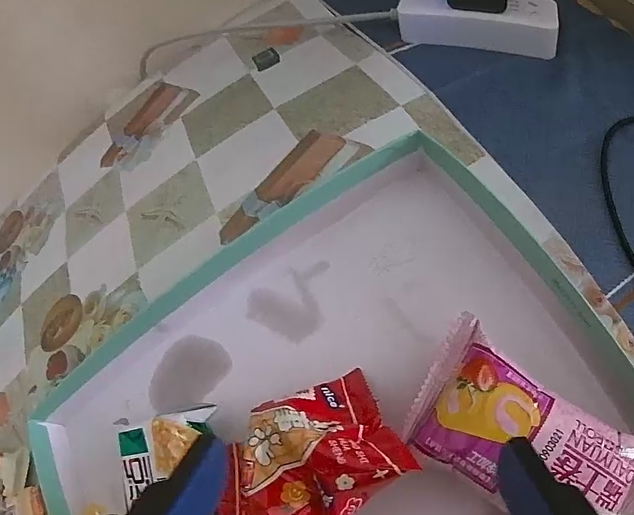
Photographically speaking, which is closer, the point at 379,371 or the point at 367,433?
the point at 367,433

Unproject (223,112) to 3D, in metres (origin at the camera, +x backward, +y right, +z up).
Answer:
(-0.310, -0.072, 0.113)

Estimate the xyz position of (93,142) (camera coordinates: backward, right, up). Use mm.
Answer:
(-355, -211, 115)

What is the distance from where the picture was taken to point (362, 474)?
0.13 meters

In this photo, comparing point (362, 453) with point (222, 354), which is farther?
point (222, 354)

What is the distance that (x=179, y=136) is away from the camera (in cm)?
31.5

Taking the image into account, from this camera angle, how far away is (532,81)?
241 millimetres

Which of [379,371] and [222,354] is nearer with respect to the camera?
[379,371]

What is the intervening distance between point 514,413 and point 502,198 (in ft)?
0.40

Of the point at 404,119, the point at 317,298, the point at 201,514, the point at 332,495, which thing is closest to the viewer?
the point at 201,514

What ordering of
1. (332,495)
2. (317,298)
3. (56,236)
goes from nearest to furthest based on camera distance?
(332,495) < (317,298) < (56,236)

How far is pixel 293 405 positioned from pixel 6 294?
33.0 cm

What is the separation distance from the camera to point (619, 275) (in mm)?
172

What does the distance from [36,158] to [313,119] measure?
0.31 metres

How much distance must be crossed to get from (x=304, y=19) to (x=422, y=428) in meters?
0.33

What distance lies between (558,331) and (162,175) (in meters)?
0.28

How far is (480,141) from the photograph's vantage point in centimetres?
22.9

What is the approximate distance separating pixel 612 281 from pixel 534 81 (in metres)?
0.15

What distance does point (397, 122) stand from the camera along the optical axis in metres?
0.25

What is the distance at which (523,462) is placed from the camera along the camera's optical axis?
8.1 centimetres

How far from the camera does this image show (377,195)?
0.23 metres

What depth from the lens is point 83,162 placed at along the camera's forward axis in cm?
35.0

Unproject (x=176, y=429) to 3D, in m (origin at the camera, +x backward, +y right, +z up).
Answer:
(-0.176, -0.066, -0.076)
